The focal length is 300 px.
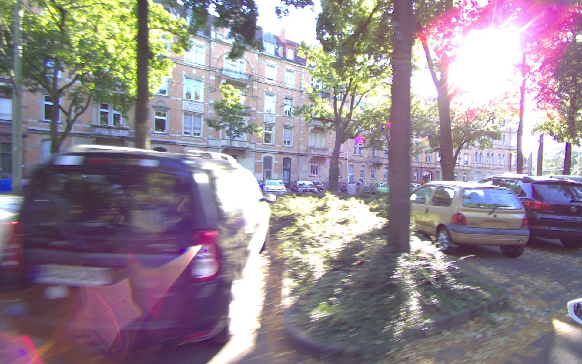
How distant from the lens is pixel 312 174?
139 ft

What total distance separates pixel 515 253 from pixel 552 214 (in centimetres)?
159

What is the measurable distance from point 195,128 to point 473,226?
3187 cm

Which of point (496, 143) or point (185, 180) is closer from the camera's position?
point (185, 180)

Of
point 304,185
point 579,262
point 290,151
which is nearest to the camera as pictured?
point 579,262

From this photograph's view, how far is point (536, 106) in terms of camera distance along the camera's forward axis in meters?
14.2

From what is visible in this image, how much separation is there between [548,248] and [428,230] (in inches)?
115

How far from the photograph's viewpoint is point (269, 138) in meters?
39.3

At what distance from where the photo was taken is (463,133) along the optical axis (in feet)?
101

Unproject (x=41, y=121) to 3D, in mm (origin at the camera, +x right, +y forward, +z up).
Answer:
(-21904, 25917, 5224)

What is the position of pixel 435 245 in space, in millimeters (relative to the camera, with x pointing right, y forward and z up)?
(3149, 6628, -1305)

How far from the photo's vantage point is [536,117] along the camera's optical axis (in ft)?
48.0

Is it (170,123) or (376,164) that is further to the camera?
(376,164)

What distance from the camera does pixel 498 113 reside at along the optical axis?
34875mm

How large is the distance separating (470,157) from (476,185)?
67.4m

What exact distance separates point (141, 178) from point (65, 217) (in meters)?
0.81

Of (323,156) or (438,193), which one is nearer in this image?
(438,193)

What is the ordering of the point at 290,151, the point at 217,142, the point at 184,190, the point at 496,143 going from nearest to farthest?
the point at 184,190 → the point at 217,142 → the point at 290,151 → the point at 496,143

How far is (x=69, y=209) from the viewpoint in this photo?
234 centimetres

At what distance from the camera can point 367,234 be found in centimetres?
507

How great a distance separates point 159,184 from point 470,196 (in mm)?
6825

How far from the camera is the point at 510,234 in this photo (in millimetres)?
5776

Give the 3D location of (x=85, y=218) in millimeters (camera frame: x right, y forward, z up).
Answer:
(-1828, 2619, -286)
